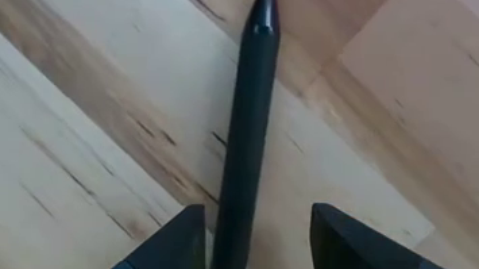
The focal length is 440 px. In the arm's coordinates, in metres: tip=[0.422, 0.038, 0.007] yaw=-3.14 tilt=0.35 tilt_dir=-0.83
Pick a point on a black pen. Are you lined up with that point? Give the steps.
Black pen: at (240, 160)
Spot straight below the gripper: (271, 209)
Gap right in the image ~ -0.008 m
Gap up in the image ~ 0.014 m
Image right, in the arm's axes = (cos(yaw), sin(yaw)) = (cos(-3.14), sin(-3.14)) = (-1.000, -0.002)
Image up, in the arm's axes = (-sin(yaw), cos(yaw)) = (0.002, -1.000)
Move = gap right * image right + gap up * image up = -0.008 * (-1.000, -0.002) + 0.014 * (0.002, -1.000) = (0.008, -0.014) m
New position = tip + move = (0.422, 0.038) + (0.008, -0.014) = (0.430, 0.024) m
Distance to move = sqrt(0.008**2 + (-0.014)**2) = 0.016 m
Lined up (within 0.02 m)? 0.016 < 0.02, so yes
